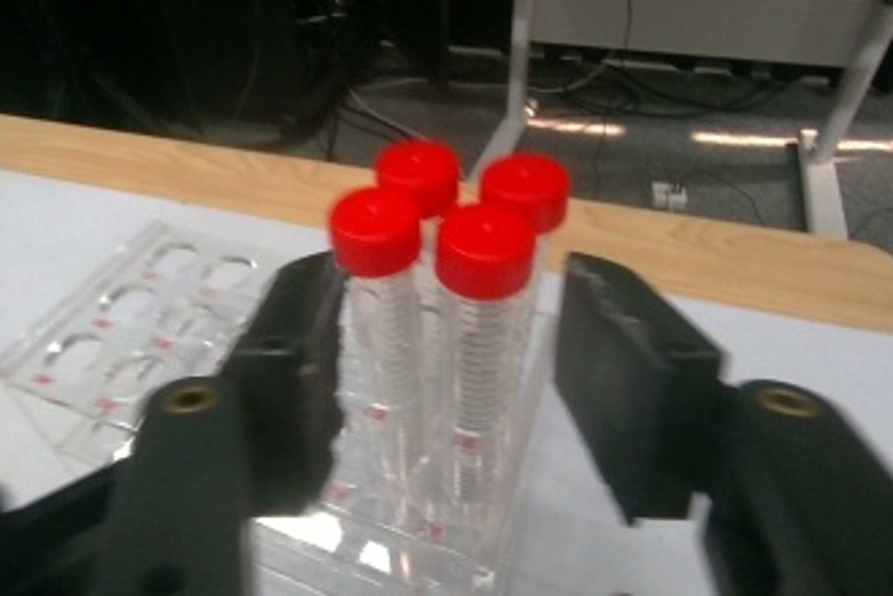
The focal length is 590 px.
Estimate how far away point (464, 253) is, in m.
0.118
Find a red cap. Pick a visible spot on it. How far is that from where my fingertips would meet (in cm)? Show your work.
Where the fingertips would meet: at (437, 304), depth ≈ 11.2 cm
Red cap: at (485, 242), depth ≈ 12.0 cm
Ahead = object depth - fingertip depth = 12.0 - 11.2 = 0.8 cm
Right of the fingertips ≈ 1.0 cm
Down from the fingertips ≈ -1.2 cm
Total distance = sqrt(ahead^2 + right^2 + down^2) = sqrt(0.8^2 + 1.0^2 + (-1.2)^2) = 1.8 cm
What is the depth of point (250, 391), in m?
0.074
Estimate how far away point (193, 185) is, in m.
0.422
